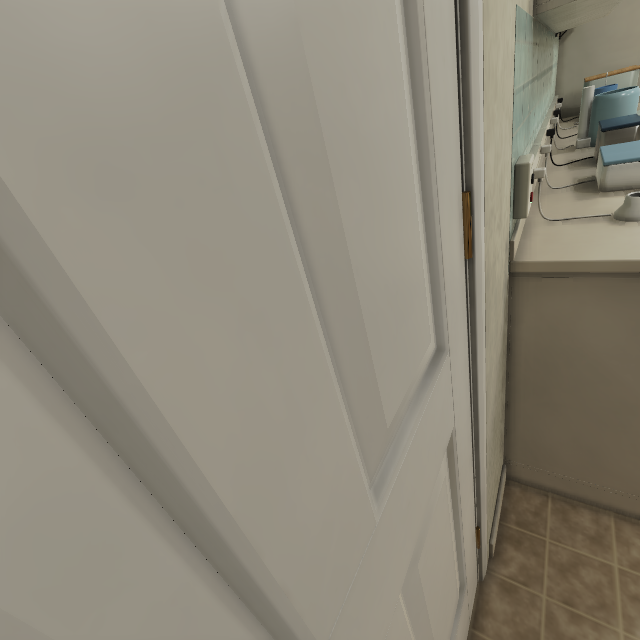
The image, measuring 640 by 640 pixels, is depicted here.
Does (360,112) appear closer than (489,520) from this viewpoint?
Yes

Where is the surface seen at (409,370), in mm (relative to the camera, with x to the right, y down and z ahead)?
(88, 49, 327)

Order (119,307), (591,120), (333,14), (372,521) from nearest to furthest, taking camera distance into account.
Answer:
(119,307) → (333,14) → (372,521) → (591,120)

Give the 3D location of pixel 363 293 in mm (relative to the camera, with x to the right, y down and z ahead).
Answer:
(30, -18, 233)

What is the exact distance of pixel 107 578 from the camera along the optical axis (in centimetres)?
10.9

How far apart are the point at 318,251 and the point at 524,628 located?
118.7 centimetres

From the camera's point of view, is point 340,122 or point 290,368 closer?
point 290,368

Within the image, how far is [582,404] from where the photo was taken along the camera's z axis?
0.884m

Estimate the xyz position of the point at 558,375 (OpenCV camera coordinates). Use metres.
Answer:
(0.624, 0.145, 0.874)

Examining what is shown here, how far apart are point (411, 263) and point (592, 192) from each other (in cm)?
106.8

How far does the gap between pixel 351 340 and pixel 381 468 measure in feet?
0.484

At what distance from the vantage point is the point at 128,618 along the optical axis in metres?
0.115

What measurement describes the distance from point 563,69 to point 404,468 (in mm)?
3001

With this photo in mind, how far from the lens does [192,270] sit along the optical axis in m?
0.117

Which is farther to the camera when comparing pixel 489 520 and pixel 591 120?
pixel 591 120

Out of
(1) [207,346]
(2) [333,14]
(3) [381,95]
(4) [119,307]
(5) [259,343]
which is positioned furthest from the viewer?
(3) [381,95]

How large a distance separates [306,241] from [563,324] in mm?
851

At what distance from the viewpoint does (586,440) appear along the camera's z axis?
936mm

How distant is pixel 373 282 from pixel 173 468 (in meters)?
0.174

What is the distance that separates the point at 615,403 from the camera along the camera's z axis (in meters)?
0.837

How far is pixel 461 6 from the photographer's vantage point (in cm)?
34.0

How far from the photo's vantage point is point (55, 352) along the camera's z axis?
0.092 meters

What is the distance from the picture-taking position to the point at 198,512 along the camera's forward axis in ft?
0.434
